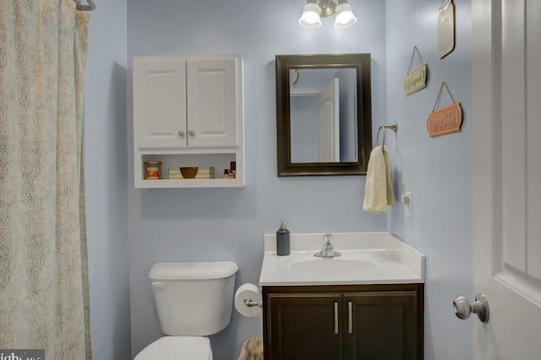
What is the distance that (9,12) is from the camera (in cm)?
100

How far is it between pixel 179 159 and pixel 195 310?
0.86 meters

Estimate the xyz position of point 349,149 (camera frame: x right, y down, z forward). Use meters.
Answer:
(0.47, -0.18, 2.00)

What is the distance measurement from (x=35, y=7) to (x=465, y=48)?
56.4 inches

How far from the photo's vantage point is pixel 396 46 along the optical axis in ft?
5.88

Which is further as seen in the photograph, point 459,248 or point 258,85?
point 258,85

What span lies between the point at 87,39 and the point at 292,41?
111cm

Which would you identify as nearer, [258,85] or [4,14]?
[4,14]

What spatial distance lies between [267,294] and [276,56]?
1.34 meters

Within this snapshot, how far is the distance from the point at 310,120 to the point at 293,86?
0.23 metres

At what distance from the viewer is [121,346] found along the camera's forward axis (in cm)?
197

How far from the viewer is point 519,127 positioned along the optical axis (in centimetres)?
68

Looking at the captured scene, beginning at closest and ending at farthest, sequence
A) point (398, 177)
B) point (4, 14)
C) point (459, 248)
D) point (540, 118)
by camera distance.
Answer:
point (540, 118) < point (4, 14) < point (459, 248) < point (398, 177)

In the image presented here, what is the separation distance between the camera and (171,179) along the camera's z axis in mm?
1909

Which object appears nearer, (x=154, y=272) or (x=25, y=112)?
(x=25, y=112)

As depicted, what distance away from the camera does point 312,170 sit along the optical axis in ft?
6.62

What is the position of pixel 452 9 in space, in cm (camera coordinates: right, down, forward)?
(64, -60, 117)

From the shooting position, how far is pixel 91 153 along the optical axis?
169cm

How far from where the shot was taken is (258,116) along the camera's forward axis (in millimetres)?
2041

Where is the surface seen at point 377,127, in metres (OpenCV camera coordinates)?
(0.65, -0.32, 2.02)

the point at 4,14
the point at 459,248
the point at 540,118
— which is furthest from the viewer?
the point at 459,248

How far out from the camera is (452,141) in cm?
120

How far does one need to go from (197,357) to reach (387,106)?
66.3 inches
